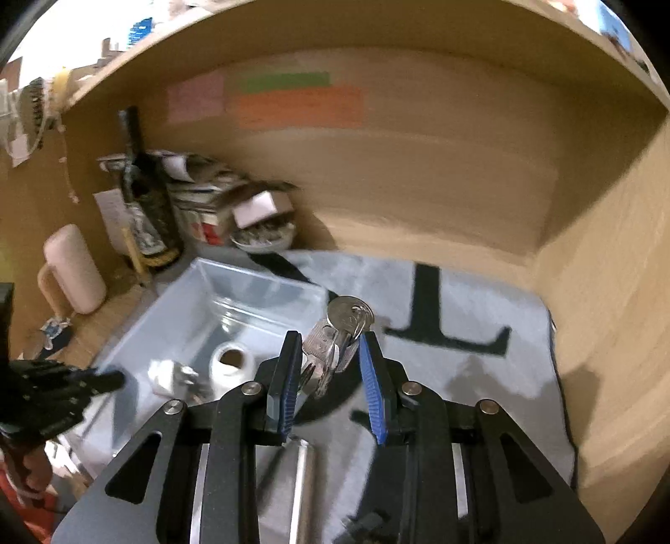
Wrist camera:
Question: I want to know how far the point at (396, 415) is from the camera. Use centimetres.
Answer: About 7.0 centimetres.

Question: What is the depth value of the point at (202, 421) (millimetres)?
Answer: Around 64 millimetres.

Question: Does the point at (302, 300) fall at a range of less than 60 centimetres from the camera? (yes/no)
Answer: Yes.

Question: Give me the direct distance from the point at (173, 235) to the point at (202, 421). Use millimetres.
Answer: Somewhere around 362 millimetres.

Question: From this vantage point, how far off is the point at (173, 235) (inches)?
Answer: Close to 13.5 inches.

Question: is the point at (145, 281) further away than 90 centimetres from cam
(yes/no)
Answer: No.

